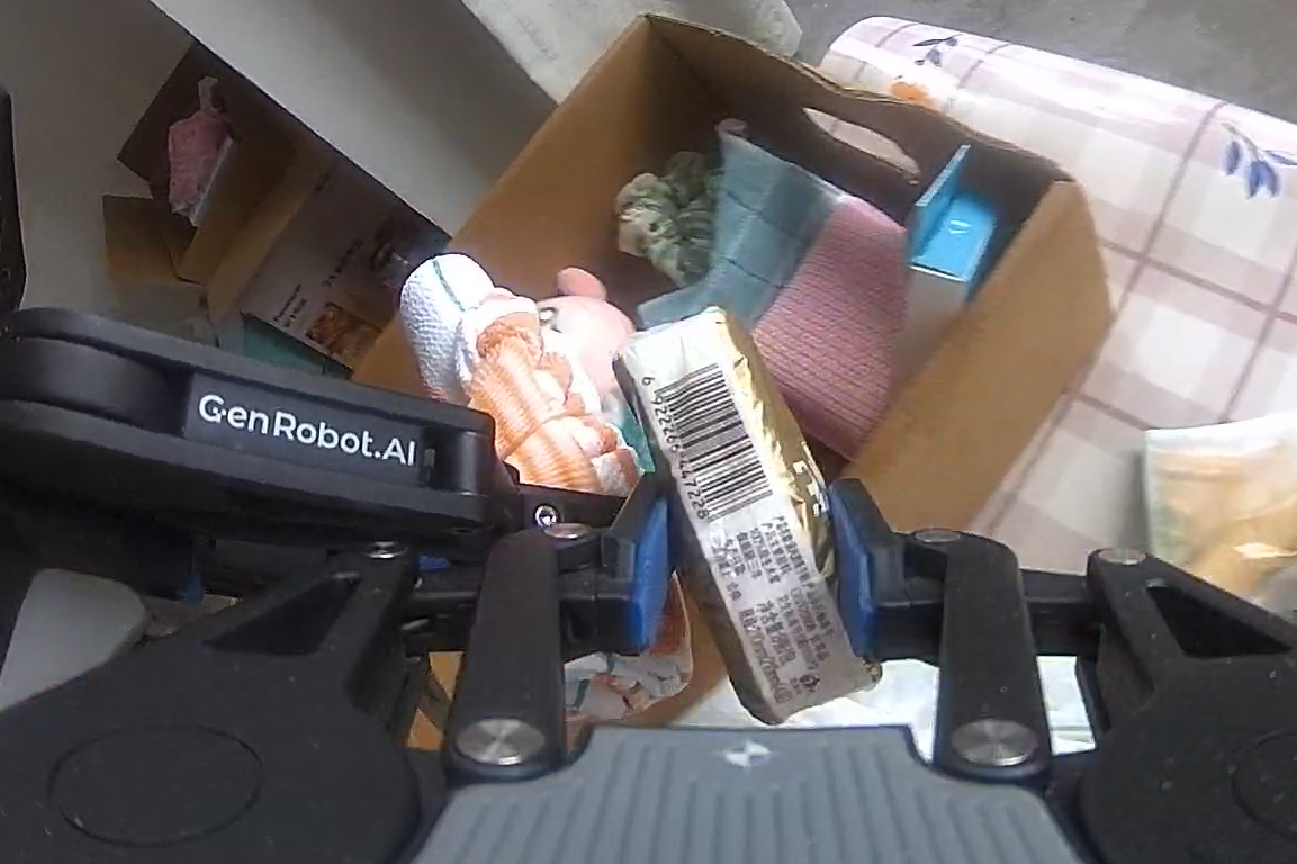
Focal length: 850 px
Any idea how wide the gold-wrapped pack is (mm)? -> 22
depth from camera for the box
[mm] -> 343
Compute the depth of the checked bench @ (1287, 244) in camera coordinates. [mm] -> 389
Between the pink-red cloth and the gold-wrapped pack, which is nearer the lens? -> gold-wrapped pack
